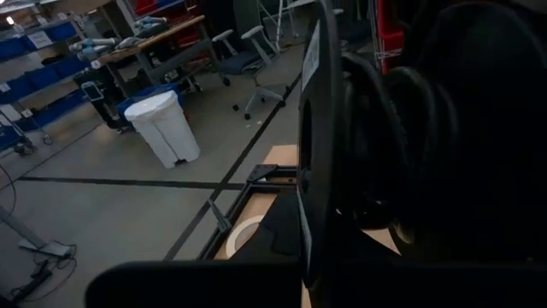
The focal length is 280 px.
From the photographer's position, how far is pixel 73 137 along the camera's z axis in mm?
4255

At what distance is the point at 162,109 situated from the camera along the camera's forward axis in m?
2.232

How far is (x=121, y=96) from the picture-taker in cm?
347.6

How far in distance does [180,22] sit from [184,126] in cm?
168.8

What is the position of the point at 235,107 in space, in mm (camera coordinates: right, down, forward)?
(-473, -584, 3296)

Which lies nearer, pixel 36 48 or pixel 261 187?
pixel 261 187

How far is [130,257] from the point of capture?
1.787 metres

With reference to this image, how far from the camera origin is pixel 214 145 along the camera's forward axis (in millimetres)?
2694

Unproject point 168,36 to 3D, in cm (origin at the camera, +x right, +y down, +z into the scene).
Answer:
(-126.0, -142.2, 325.3)

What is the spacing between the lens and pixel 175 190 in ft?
7.412

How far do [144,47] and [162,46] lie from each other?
0.461 m

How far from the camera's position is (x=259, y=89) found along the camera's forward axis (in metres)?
3.119

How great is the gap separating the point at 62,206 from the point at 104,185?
0.419 m

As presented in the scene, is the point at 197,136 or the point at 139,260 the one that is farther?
the point at 197,136

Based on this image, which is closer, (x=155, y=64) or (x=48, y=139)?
(x=155, y=64)

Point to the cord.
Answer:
[359,146]

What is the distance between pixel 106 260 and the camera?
183.9 centimetres

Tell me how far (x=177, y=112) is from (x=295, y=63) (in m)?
2.039
